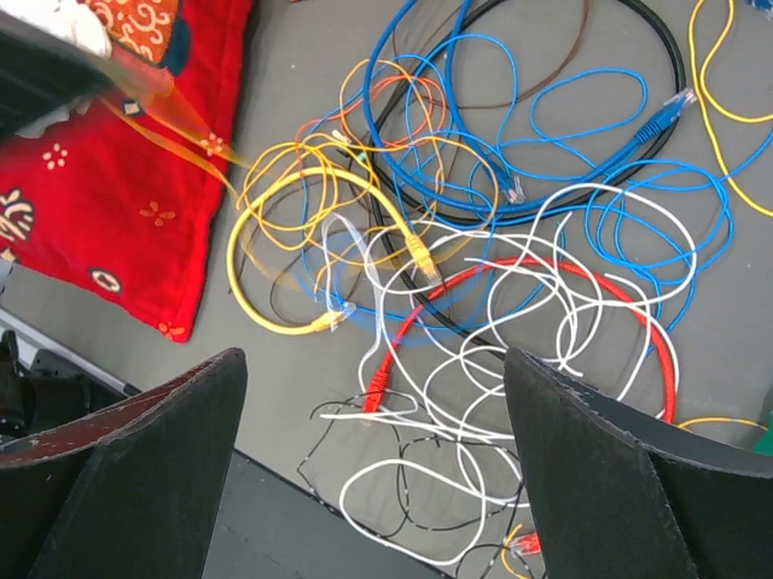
tool tip to the red cloth located at (109, 214)	41cm
